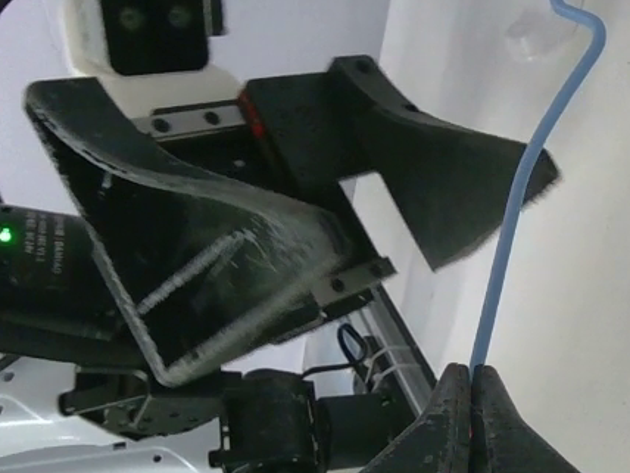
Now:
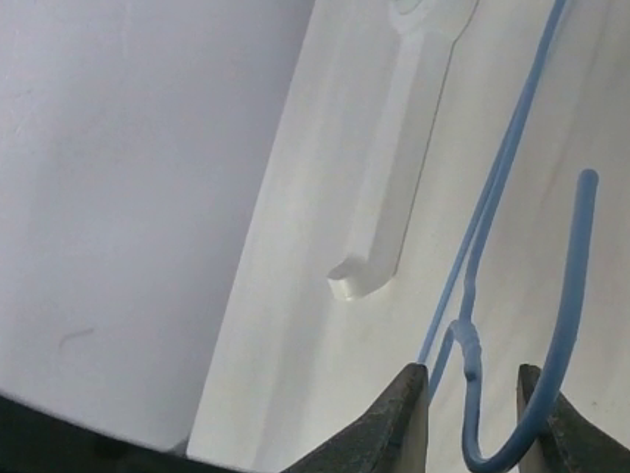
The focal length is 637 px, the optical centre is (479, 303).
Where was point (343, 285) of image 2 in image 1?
[521, 45]
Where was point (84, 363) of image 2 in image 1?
hidden
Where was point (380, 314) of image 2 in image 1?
[557, 77]
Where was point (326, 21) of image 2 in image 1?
out of view
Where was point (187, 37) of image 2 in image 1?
out of view
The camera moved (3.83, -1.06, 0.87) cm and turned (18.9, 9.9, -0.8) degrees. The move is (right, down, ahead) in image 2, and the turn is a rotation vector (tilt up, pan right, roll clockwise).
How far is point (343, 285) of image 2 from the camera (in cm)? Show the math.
In image 1: (521, 45)
Lens distortion: small
Without the rotation = (521, 45) rotated by (-18.9, -9.9, 0.8) degrees = (413, 268)
Disparity in x = 413 - 343 = 70 px
Pixels from centre = 413 - 479 = -66 px
Depth = (focal length * move right - pixels from centre * move ahead) / disparity = (637 * 3.83 - (-66) * 0.87) / 70 = (2439.71 - (-57.42)) / 70 = 2497.13 / 70 = 35.7 cm
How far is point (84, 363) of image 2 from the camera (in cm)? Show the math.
In image 1: hidden, so can't triangulate
Estimated depth: about 64.3 cm
